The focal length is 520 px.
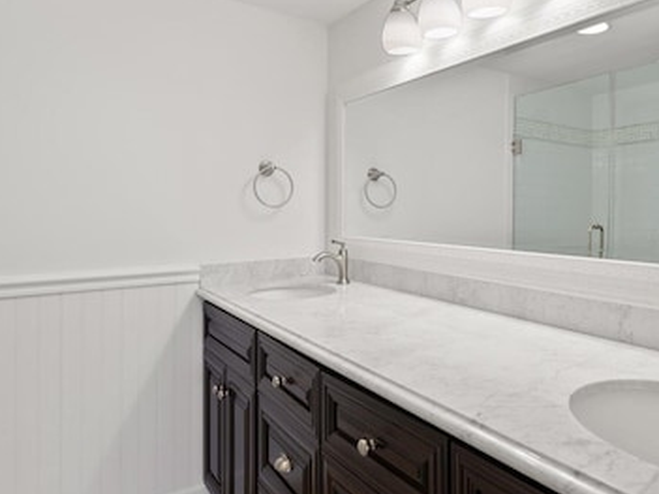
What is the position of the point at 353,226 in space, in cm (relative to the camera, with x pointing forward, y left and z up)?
(253, -13, 10)

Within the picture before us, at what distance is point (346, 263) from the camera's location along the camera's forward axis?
2.47 meters

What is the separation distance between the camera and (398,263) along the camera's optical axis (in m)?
2.22

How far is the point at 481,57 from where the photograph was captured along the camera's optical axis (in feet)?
5.57

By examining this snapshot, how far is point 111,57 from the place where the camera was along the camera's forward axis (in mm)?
2259

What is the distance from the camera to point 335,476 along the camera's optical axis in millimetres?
1301

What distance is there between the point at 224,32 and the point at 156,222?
899 millimetres

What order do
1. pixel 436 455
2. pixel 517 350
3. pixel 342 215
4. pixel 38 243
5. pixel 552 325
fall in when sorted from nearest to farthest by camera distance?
pixel 436 455 → pixel 517 350 → pixel 552 325 → pixel 38 243 → pixel 342 215

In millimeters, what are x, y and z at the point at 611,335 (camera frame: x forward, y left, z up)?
(1283, -745, -236)

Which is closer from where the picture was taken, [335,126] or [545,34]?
[545,34]

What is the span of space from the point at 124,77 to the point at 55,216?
0.60 m

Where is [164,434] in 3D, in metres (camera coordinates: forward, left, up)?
(2.42, 0.65, -0.77)

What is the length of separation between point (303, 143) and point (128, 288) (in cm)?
100

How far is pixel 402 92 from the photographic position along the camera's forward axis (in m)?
2.18

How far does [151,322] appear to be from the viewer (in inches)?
93.6

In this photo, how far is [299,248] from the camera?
2699 millimetres

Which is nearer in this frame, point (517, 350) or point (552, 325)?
point (517, 350)

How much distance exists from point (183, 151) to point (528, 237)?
5.03 feet

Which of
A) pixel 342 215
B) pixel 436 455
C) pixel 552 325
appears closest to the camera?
pixel 436 455

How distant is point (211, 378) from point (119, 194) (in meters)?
0.83

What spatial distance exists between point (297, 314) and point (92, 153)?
1.11 meters

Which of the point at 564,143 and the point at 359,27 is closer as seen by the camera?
the point at 564,143

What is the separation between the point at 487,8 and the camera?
1.48m
